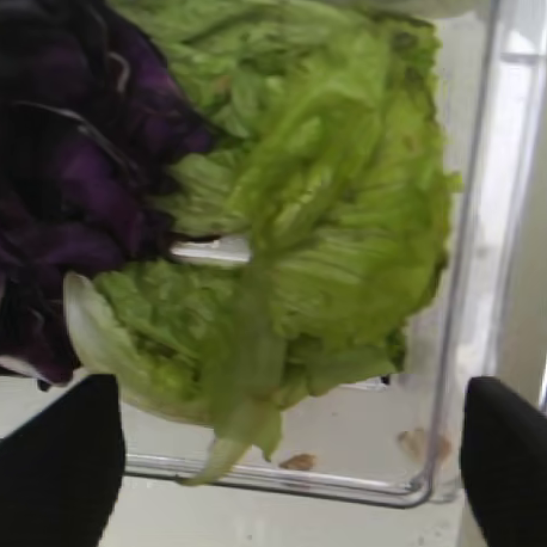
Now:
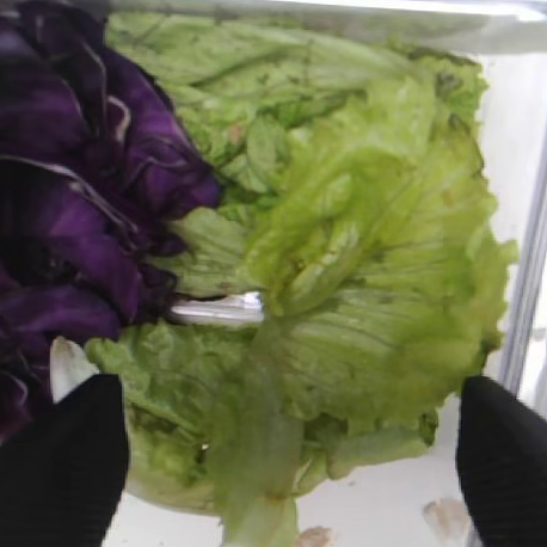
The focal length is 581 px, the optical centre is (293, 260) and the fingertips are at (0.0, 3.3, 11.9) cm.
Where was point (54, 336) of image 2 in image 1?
[66, 269]
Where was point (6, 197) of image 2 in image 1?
[23, 139]
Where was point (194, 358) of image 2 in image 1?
[190, 292]
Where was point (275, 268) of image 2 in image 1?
[257, 204]
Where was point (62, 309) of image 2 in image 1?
[73, 243]
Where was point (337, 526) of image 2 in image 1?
[321, 452]
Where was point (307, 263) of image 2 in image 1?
[288, 204]
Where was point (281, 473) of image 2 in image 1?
[265, 380]
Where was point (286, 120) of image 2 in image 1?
[264, 71]
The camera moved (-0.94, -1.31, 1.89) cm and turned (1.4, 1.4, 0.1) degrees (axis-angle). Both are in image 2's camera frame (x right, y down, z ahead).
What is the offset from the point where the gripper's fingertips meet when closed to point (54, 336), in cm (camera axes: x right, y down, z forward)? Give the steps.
Match in image 1: (66, 269)
Lens distortion: small
Corrected for the turn = (66, 269) rotated by (-1.4, -1.4, -0.1) degrees = (49, 284)
Shift in y = 284 - 336 = -52 px
Pixels from centre = 284 - 260 = 24 px
Depth = (focal length · move down - pixels from centre · move ahead) / shift = (581 · (-1.31) - 24 · 1.89) / (-52) = (-761.11 - 45.36) / (-52) = -806.47 / (-52) = 15.5 cm
Right of the camera = (x - centre x) · depth / focal length = (54 - 293) · 15.5 / 581 = -6.4 cm
Down from the camera = (y - centre y) · depth / focal length = (336 - 260) · 15.5 / 581 = 2.0 cm
Offset = (right, down, depth) - fingertips = (-6.4, 2.0, 15.5) - (0.0, 3.3, 11.9) = (-6.4, -1.3, 3.6) cm
Between the fingers? no
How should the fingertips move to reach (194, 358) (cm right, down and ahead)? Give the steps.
Match in image 1: (190, 292)
Lens distortion: small
Corrected for the turn = (190, 292) rotated by (-1.4, -1.4, -0.1) degrees = (175, 307)
Shift in y = 307 - 358 = -51 px
Pixels from centre = 307 - 260 = 47 px
Depth = (focal length · move down - pixels from centre · move ahead) / shift = (581 · (-1.31) - 47 · 1.89) / (-51) = (-761.11 - 88.83) / (-51) = -849.94 / (-51) = 16.7 cm
Right of the camera = (x - centre x) · depth / focal length = (194 - 293) · 16.7 / 581 = -2.8 cm
Down from the camera = (y - centre y) · depth / focal length = (358 - 260) · 16.7 / 581 = 2.8 cm
Offset = (right, down, depth) - fingertips = (-2.8, 2.8, 16.7) - (0.0, 3.3, 11.9) = (-2.8, -0.5, 4.8) cm
Between the fingers? no
